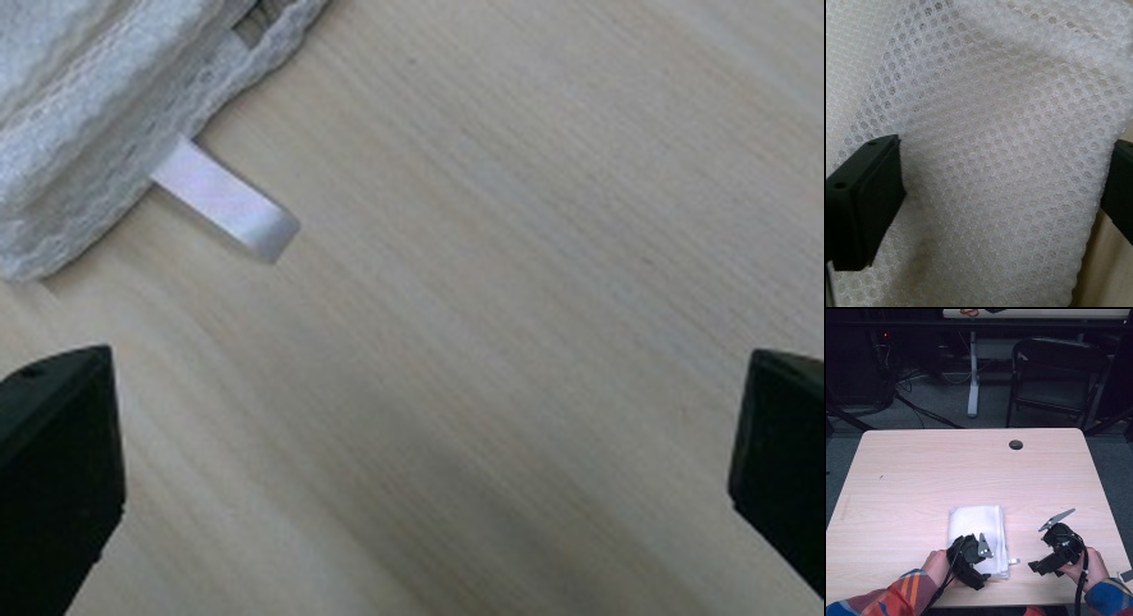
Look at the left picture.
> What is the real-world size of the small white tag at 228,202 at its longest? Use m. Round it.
approximately 0.03 m
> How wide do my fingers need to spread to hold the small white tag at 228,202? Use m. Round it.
approximately 0.01 m
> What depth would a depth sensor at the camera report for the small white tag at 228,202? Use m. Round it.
approximately 0.15 m
